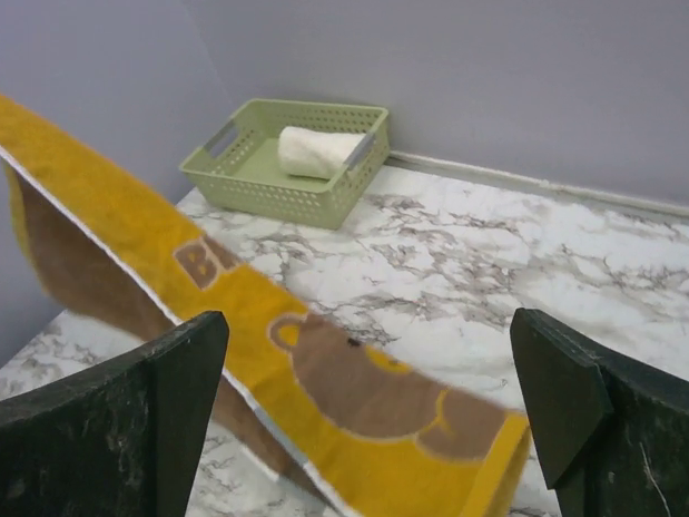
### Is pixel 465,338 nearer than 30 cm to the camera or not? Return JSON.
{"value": false}

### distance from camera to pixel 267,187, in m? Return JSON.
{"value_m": 0.720}

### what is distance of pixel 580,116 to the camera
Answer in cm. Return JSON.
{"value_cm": 57.4}

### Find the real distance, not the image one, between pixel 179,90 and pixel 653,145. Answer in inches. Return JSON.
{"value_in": 30.1}

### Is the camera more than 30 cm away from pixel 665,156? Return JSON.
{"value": true}

